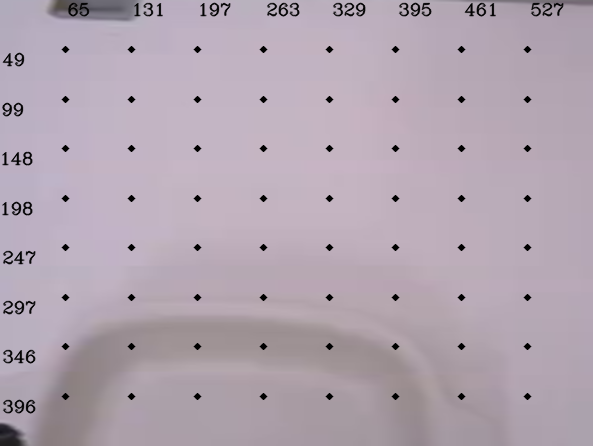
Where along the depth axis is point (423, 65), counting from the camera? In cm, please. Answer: ~44.0cm
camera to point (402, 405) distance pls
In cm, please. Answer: ~31.4cm
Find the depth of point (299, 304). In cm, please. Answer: ~36.2cm
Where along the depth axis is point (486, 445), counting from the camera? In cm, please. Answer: ~31.8cm
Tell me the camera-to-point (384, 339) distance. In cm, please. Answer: ~30.9cm
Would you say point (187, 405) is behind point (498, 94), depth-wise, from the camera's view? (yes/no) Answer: no
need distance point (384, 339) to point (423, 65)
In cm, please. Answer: ~21.5cm
